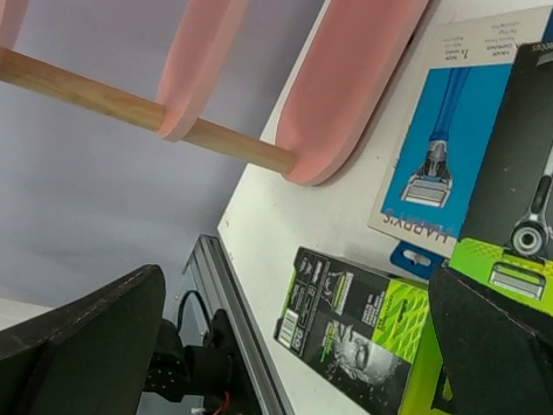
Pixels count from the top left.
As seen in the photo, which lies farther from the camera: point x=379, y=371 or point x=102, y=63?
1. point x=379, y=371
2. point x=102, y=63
2. point x=102, y=63
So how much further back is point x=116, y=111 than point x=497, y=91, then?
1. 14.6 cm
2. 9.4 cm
1. 14.6 cm
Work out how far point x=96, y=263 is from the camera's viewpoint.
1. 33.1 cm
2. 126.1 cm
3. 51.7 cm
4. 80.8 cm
4. 80.8 cm
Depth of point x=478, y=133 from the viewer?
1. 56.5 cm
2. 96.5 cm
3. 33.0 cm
3. 33.0 cm
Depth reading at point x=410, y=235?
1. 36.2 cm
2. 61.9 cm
1. 36.2 cm
